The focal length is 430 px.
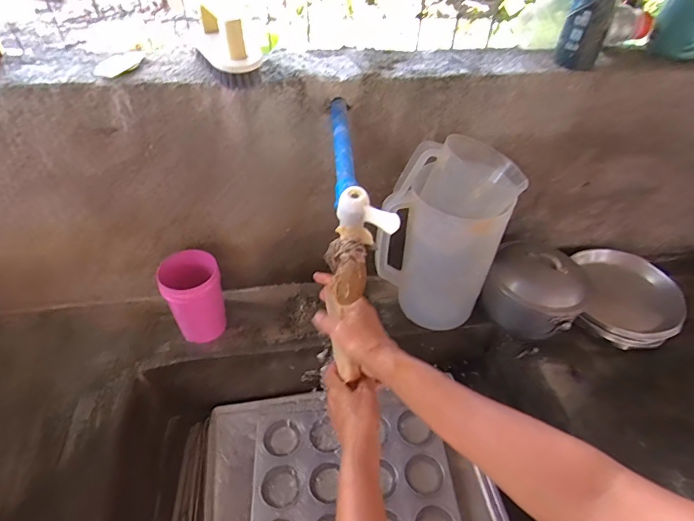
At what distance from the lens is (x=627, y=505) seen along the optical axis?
0.32 meters

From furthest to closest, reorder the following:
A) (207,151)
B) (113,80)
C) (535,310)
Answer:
(535,310) → (207,151) → (113,80)

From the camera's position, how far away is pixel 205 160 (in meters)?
0.61

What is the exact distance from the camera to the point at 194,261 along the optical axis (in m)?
0.65

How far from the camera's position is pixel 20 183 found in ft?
1.90

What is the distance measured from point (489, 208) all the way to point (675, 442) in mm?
458

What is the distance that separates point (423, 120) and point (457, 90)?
5.9 centimetres

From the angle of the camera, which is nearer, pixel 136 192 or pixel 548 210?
pixel 136 192

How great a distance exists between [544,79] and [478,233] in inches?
8.92

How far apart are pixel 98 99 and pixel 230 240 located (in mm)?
276

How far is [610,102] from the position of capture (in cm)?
63.5

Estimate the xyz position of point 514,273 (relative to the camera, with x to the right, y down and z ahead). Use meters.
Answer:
(0.267, 0.020, 0.690)

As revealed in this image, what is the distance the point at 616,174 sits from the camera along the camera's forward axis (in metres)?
0.75

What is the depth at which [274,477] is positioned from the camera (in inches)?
27.35

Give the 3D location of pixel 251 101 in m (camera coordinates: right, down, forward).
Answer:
(-0.121, -0.202, 0.551)

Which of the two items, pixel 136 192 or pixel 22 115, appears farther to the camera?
pixel 136 192

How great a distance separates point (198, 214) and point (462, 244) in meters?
0.40

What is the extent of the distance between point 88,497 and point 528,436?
1.719ft

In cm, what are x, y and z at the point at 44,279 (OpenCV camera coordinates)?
(-49.5, 3.2, 70.6)

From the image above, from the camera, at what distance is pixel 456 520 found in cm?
64.6

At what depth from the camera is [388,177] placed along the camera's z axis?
66.5 centimetres

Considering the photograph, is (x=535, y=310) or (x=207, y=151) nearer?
(x=207, y=151)

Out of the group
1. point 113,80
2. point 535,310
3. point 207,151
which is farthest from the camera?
point 535,310
